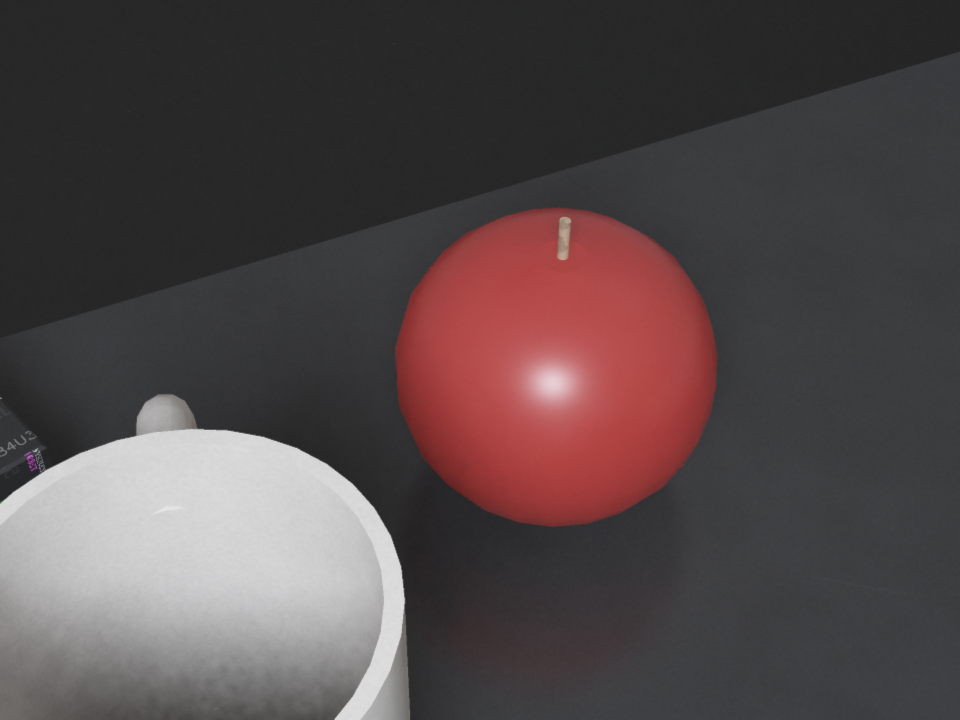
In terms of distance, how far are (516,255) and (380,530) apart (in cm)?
11.1

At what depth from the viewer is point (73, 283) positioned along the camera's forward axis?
1.468 meters

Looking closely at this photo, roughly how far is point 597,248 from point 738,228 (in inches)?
4.84

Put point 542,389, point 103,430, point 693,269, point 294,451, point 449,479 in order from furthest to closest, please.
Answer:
point 693,269 → point 103,430 → point 449,479 → point 542,389 → point 294,451

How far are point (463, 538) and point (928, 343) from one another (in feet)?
0.474

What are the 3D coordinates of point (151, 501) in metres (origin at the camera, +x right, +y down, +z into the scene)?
(-0.055, 0.024, 0.243)

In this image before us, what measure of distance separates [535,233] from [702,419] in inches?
2.23

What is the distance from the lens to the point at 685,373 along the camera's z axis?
31.6cm

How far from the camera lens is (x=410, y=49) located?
176.3 centimetres

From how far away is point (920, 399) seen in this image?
38.3cm

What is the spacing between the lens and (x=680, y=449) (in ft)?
1.063

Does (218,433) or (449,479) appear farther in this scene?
(449,479)

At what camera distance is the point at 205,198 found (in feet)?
5.128

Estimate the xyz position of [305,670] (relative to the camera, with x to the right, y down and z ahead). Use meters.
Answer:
(-0.034, 0.060, 0.278)

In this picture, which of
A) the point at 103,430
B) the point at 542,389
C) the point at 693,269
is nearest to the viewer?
the point at 542,389

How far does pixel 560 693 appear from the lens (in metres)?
0.320

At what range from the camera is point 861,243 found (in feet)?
1.399

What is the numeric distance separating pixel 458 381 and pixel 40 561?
0.106 metres

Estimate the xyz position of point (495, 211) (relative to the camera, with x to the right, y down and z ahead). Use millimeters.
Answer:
(5, -45, 435)

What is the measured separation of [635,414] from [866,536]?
80 mm

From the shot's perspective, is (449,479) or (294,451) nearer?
(294,451)

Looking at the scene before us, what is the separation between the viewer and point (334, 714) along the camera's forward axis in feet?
0.933

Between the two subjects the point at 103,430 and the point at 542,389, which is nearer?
the point at 542,389
